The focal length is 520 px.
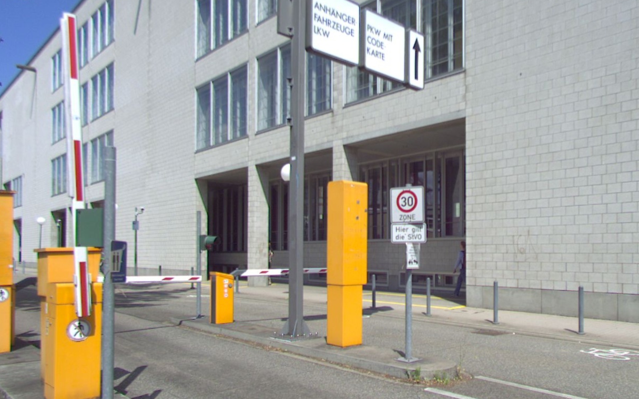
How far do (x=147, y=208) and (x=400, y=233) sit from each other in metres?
25.9

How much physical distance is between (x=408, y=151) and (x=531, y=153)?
22.8 ft

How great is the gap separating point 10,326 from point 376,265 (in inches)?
522

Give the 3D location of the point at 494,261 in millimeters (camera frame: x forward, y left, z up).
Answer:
(12223, -4233, -1449)

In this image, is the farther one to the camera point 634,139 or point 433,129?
point 433,129

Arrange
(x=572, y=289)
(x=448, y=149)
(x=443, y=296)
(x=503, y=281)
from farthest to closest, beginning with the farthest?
(x=448, y=149) > (x=443, y=296) > (x=503, y=281) > (x=572, y=289)

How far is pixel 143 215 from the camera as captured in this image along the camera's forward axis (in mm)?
30361

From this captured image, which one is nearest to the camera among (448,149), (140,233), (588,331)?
(588,331)

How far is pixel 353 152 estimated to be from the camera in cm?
1735

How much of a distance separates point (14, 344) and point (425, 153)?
1378cm

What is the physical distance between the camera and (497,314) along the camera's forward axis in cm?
995

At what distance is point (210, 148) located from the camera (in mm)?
24382

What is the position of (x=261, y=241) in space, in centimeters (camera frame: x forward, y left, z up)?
(2125, 223, -161)

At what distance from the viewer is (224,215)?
94.2 ft

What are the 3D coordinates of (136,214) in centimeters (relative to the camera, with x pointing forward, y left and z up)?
(3124, 1021, -88)

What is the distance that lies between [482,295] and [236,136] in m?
13.6

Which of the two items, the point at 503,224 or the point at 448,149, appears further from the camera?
the point at 448,149

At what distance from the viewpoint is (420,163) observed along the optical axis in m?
19.7

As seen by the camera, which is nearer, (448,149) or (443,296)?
(443,296)

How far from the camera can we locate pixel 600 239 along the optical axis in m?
10.2

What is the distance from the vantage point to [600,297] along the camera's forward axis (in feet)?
33.1

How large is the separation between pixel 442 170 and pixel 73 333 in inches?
482

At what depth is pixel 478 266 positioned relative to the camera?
41.1 ft
